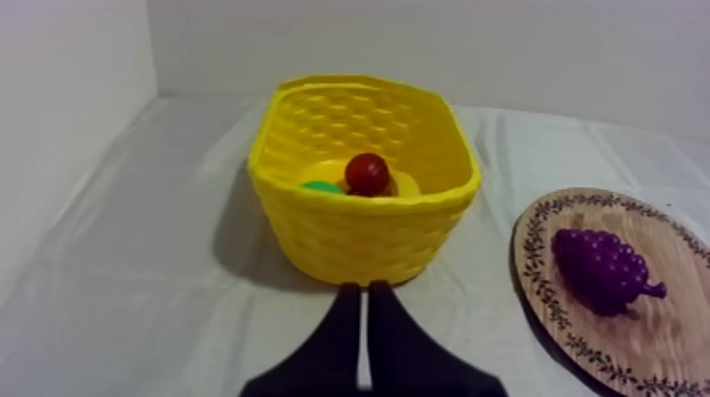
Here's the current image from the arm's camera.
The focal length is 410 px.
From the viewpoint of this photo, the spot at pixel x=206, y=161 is 52.3 cm away.
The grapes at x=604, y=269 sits 33.9 cm from the camera.
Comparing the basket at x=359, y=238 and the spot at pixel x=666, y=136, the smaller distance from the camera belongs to the basket at x=359, y=238.
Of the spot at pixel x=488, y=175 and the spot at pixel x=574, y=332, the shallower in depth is the spot at pixel x=574, y=332.
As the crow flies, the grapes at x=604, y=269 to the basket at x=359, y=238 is 24.3 cm.
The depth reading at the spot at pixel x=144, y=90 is 62.8 cm.
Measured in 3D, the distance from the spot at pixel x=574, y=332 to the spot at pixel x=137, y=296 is 39.9 cm.
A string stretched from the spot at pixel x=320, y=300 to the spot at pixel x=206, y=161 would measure 28.3 cm.
